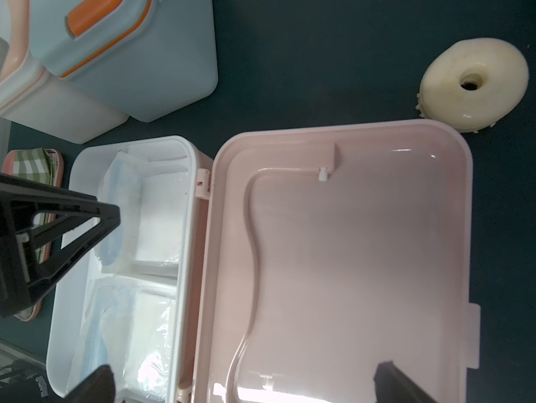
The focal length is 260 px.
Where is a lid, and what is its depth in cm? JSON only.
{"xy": [336, 282], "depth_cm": 18.0}
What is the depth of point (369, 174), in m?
0.18
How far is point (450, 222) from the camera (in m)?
0.15
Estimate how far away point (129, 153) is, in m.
0.24
